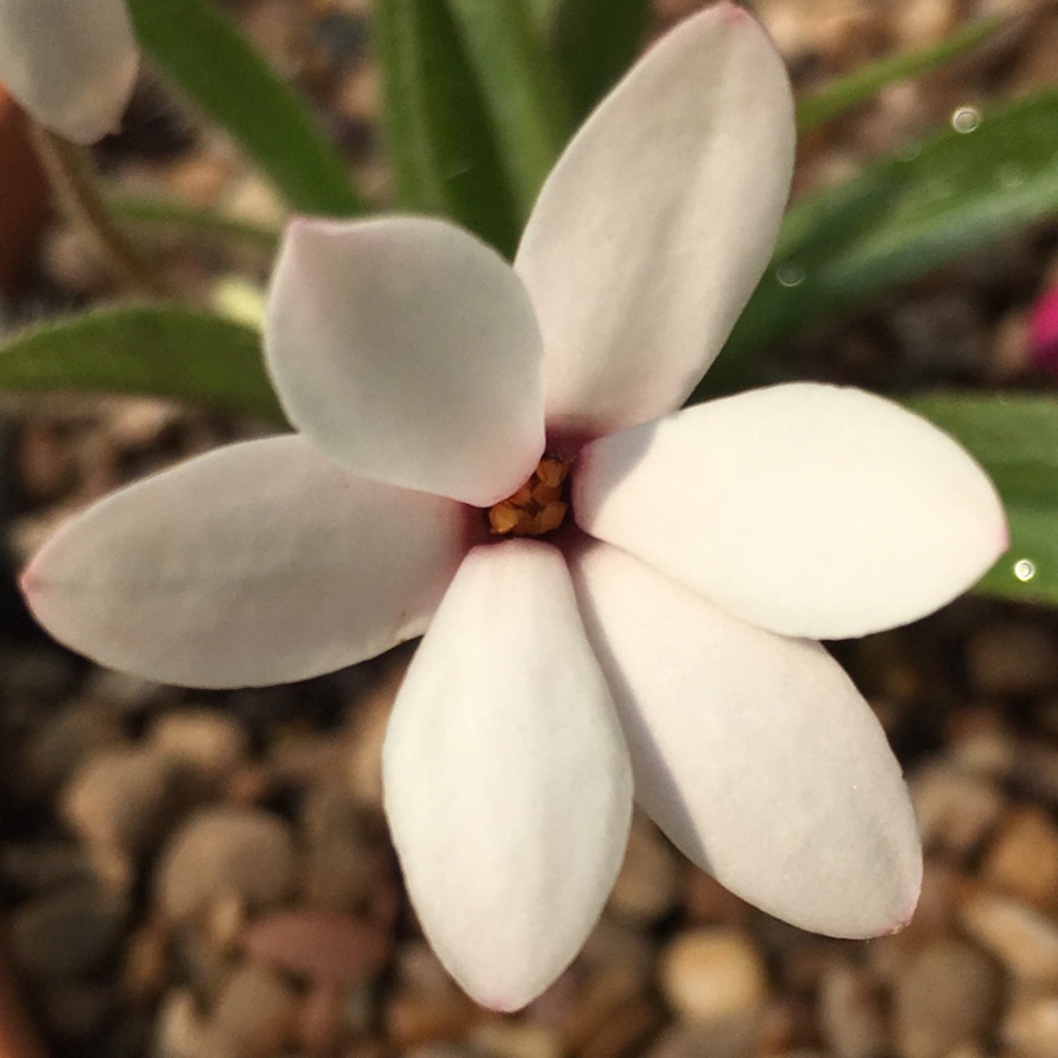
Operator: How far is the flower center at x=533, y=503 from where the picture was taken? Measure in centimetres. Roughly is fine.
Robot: Roughly 6 cm.
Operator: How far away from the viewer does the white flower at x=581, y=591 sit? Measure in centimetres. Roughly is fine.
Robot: Roughly 5 cm.
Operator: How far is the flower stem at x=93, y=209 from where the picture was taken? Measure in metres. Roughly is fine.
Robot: Roughly 0.07 m.
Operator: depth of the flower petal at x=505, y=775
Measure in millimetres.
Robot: Roughly 49 mm.
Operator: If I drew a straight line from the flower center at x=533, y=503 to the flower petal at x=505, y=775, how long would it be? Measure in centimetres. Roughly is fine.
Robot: Roughly 1 cm.
